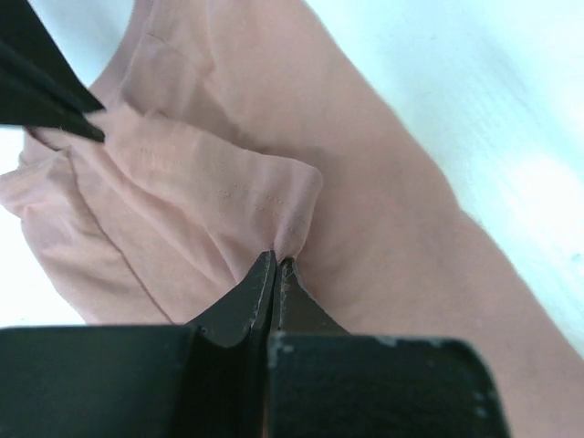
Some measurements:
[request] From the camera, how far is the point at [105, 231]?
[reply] ~22.0 centimeters
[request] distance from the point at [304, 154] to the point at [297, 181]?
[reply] ~2.8 centimeters
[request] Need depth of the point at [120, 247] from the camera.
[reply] ~21.8 centimeters
